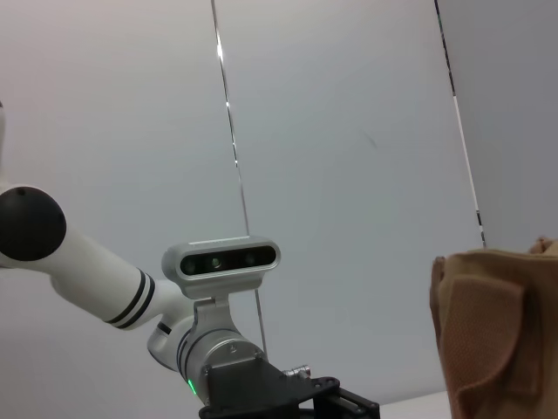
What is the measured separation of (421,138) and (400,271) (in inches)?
10.02

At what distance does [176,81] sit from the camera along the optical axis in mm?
939

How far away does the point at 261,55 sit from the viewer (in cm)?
96.3

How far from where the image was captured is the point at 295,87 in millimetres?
970

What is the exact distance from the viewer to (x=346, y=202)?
97.1 centimetres

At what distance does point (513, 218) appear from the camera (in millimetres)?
909

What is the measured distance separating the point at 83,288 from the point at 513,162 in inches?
27.91

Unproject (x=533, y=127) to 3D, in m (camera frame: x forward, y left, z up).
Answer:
(0.832, -0.387, 0.129)

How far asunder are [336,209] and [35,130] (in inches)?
21.01

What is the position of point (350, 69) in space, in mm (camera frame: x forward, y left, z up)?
(989, -123, 264)

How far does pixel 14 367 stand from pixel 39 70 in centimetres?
49.0

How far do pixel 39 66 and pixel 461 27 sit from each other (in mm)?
747

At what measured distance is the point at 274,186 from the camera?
949 mm

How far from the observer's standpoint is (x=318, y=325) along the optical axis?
94.0 centimetres

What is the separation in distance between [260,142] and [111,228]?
297mm

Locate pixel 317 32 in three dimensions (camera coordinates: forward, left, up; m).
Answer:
(0.983, -0.061, 0.330)

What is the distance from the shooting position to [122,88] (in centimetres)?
92.5

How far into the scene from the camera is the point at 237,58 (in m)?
0.95
